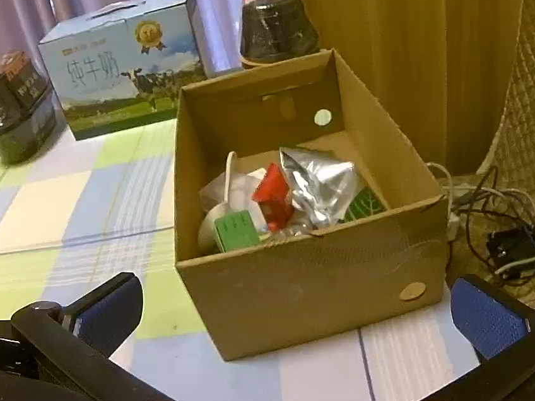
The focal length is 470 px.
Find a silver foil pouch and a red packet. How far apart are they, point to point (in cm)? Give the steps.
Silver foil pouch: pixel (320, 185), depth ≈ 50.2 cm
Red packet: pixel (273, 193), depth ≈ 48.0 cm
Offset in the image plane ≈ 5.0 cm
Depth offset = 50.2 − 48.0 = 2.2 cm
Distance = √(offset in the image plane² + depth offset²) = √(5.0² + 2.2²) = 5.5 cm
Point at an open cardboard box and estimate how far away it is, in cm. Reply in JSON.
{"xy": [317, 289], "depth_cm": 37.2}
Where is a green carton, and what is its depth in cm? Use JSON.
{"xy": [235, 229], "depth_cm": 37.7}
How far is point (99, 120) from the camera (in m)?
0.798
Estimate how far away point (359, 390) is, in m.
0.361
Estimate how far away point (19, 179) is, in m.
0.744
